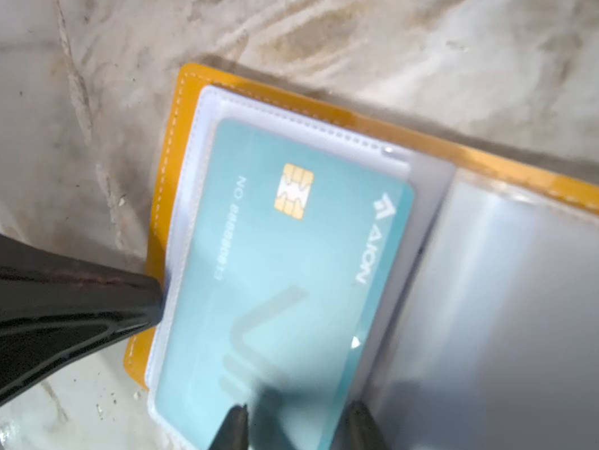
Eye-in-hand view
The z-distance from the camera to the teal card @ (x=279, y=285) is 9.3 cm.
The z-distance from the camera to point (x=40, y=324) is 10.4 cm.
The z-distance from the camera to point (x=33, y=230) is 17.1 cm.
The z-distance from the camera to point (x=391, y=57) is 8.9 cm.
The z-distance from the camera to point (x=573, y=225) is 7.3 cm.
The z-distance from the camera to point (x=406, y=423) is 8.7 cm.
Looking through the camera, point (x=466, y=126) is about 8.2 cm away.
Point (x=21, y=302) and the teal card @ (x=279, y=285) sit about 6.7 cm from each other.
